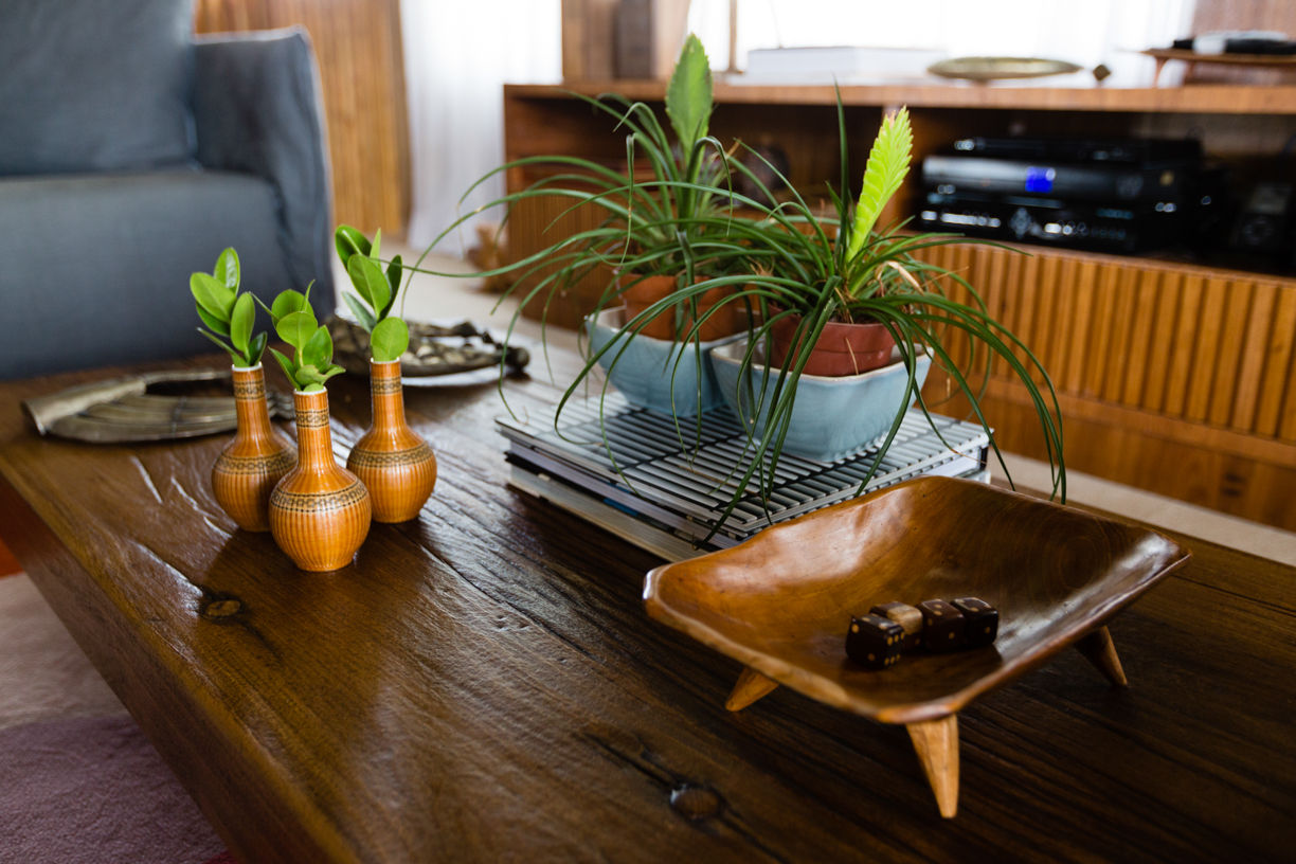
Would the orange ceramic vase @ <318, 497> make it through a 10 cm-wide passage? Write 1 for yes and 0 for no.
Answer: 1
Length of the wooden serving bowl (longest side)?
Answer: 31.9 cm
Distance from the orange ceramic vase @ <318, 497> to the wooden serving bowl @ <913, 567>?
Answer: 39.0 cm
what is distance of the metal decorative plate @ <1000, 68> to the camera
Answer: 217.4 cm
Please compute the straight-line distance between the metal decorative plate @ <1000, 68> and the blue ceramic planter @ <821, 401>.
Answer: 127.0 cm
